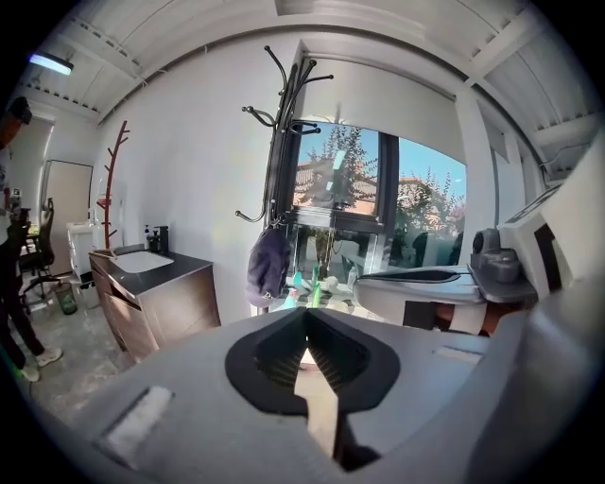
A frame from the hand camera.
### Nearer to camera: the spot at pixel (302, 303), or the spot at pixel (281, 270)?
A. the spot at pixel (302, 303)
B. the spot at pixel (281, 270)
B

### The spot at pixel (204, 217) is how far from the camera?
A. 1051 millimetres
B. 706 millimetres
B

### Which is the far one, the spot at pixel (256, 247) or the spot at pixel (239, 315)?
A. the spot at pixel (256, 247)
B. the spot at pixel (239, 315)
B

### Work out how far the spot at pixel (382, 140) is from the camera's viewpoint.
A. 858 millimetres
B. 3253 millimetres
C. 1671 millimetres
A

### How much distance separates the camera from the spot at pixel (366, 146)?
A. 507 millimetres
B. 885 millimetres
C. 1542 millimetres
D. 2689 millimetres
B

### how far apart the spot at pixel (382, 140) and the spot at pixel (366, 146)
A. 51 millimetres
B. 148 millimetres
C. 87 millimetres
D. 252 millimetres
B

